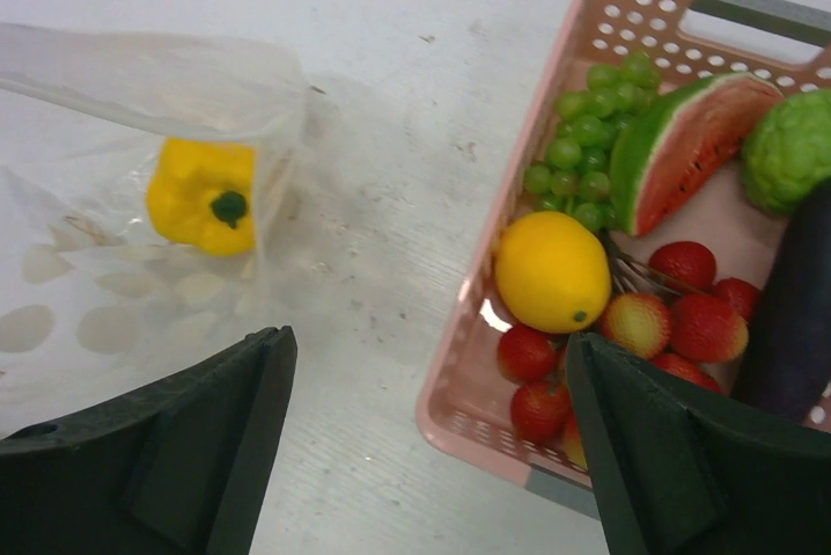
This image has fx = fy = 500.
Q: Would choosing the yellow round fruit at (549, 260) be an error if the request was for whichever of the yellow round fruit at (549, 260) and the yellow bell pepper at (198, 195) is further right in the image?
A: No
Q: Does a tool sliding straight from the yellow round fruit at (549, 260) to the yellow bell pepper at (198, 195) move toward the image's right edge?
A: No
